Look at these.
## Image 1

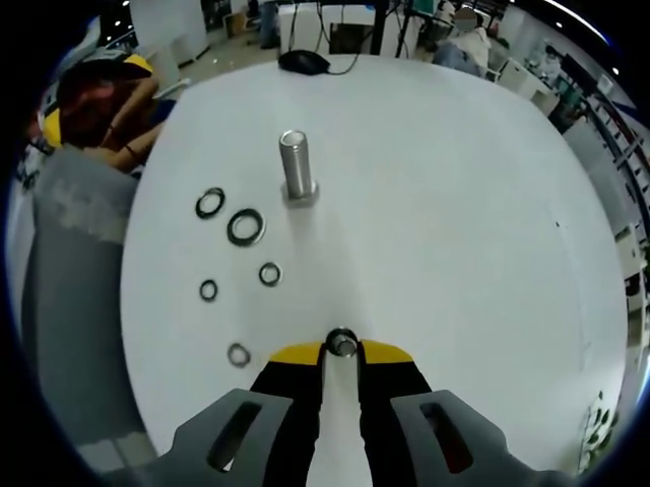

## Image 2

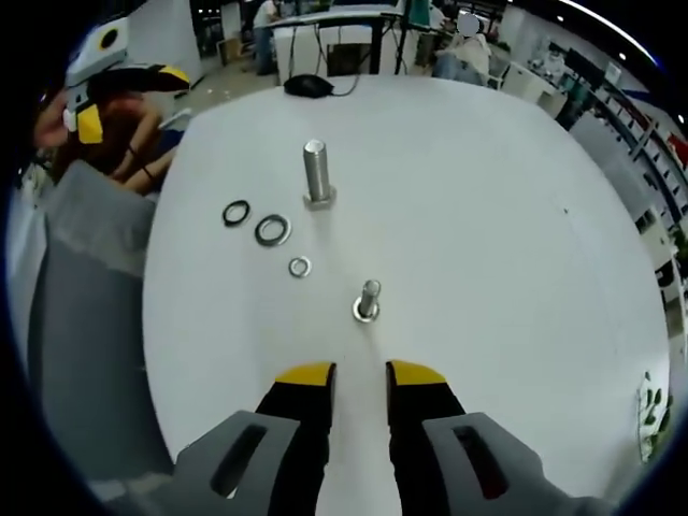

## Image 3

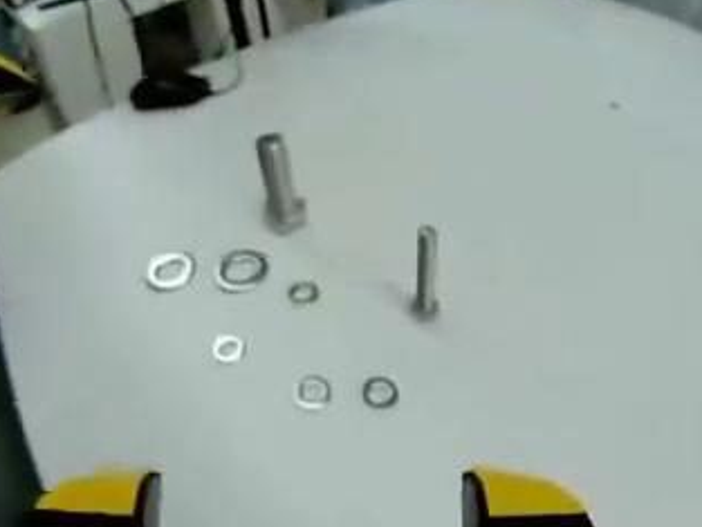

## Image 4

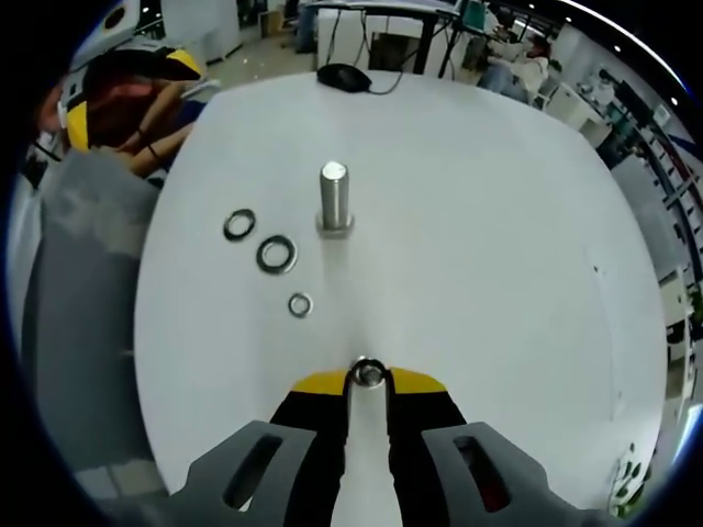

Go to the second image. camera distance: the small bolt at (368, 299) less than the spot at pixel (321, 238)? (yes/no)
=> Yes.
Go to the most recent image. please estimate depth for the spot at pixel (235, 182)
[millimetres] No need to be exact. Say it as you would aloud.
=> Two hundred eighteen millimetres.
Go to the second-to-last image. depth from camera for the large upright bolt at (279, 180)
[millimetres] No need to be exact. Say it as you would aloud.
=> Three hundred ten millimetres.
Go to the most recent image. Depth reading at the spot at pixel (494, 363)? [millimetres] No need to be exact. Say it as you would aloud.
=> One hundred sixty-four millimetres.
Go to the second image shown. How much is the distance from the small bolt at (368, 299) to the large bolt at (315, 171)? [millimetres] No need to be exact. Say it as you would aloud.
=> One hundred seventeen millimetres.
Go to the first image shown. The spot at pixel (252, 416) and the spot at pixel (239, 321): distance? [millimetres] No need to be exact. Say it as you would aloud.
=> One hundred thirteen millimetres.
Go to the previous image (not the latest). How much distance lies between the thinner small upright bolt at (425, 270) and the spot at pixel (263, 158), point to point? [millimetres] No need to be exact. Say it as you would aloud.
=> One hundred thirty millimetres.
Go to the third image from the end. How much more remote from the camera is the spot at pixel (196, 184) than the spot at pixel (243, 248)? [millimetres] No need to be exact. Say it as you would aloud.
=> Forty-three millimetres.
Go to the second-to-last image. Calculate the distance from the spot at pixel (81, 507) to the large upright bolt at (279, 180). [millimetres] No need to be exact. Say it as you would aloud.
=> Two hundred fifty-seven millimetres.
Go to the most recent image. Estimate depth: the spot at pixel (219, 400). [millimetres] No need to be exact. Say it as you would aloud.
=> One hundred thirty-eight millimetres.
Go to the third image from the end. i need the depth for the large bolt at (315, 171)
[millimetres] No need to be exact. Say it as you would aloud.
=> One hundred eighty millimetres.
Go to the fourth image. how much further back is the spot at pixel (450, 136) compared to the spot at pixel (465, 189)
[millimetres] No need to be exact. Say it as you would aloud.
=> Forty millimetres.
